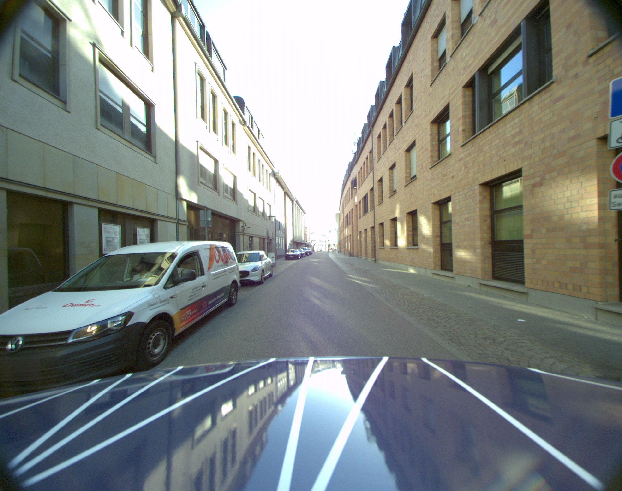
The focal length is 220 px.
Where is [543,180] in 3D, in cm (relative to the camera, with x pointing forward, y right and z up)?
(511, 542, 157)

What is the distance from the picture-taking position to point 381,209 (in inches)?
714

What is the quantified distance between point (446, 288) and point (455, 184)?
159 inches

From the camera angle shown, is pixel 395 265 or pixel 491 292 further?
pixel 395 265

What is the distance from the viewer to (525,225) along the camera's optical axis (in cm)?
558

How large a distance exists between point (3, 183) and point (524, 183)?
36.9 feet

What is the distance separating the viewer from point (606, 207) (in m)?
3.98

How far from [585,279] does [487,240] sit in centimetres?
288

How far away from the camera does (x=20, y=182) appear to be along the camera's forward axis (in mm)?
4325

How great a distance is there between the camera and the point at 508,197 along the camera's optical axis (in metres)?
6.69

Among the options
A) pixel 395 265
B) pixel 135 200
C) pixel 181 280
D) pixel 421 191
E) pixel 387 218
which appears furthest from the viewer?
pixel 387 218

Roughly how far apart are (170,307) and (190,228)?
30.2 ft

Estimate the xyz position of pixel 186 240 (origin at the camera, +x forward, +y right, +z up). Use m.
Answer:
(11.16, -6.40, 0.36)

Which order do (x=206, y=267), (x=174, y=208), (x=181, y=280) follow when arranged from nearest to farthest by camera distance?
(x=181, y=280), (x=206, y=267), (x=174, y=208)

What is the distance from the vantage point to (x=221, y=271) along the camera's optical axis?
5483 mm

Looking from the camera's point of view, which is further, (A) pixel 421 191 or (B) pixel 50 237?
(A) pixel 421 191

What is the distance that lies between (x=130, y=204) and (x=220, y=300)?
16.1ft

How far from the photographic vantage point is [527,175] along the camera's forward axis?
5.51 metres

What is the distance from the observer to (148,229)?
813cm

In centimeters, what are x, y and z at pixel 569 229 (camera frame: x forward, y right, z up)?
(464, 545, 38)

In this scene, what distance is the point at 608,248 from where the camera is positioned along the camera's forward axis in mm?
4100

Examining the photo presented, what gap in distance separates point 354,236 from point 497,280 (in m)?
24.1

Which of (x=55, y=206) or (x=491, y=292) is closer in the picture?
(x=55, y=206)
